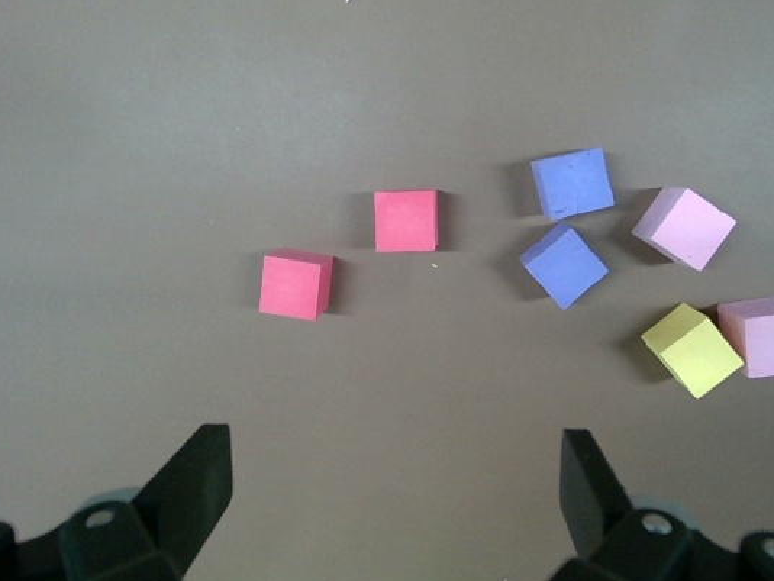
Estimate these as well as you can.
### fingertips to the red block @ (406, 212) under 30 inches? Yes or no?
Yes

